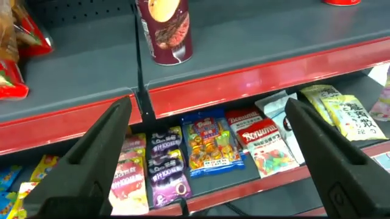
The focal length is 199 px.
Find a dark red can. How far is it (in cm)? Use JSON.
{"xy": [164, 27], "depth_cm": 25.1}
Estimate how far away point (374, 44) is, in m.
0.289
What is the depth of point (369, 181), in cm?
7.1
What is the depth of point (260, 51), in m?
0.292
